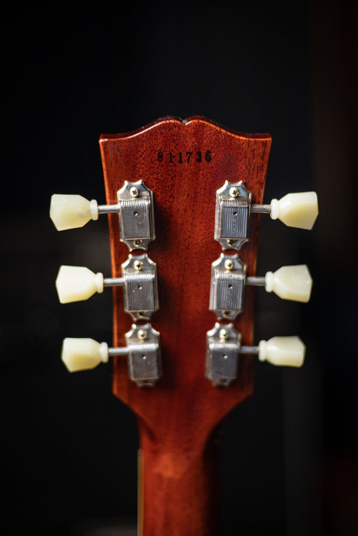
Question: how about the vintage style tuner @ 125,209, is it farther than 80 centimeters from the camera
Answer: No

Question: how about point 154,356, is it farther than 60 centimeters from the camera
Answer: No

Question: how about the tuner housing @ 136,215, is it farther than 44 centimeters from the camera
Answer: No

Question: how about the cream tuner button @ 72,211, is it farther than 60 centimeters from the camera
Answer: No

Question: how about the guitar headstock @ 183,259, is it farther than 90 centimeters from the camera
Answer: No

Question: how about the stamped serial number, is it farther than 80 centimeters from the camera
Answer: No

